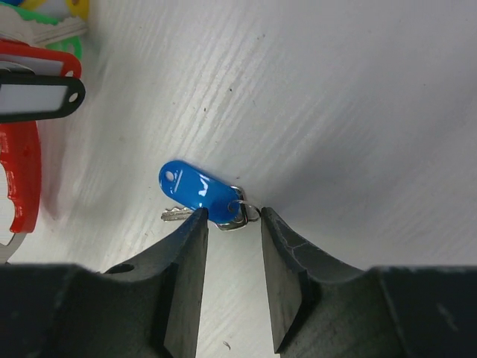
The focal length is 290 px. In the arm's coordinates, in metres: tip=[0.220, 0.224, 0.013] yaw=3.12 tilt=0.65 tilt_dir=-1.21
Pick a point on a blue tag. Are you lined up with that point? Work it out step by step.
Blue tag: pixel (188, 186)
Where the gripper would land if lowered straight down: (235, 211)
Offset right in the image ≈ -0.026 m
Offset up in the image ≈ 0.012 m
Image right, in the arm's axes = (cos(yaw), sin(yaw)) = (cos(3.12), sin(3.12)) = (-1.000, 0.022)
Image up, in the arm's axes = (-sin(yaw), cos(yaw)) = (-0.022, -1.000)
Move = offset right * image right + offset up * image up = -0.026 * (-1.000, 0.022) + 0.012 * (-0.022, -1.000) = (0.026, -0.013) m
New position = tip + move = (0.220, 0.224) + (0.026, -0.013) = (0.246, 0.211) m
Length of the move = sqrt(0.026^2 + (-0.013)^2) = 0.029 m
Lined up (within 0.02 m)? 0.029 >= 0.02, so no
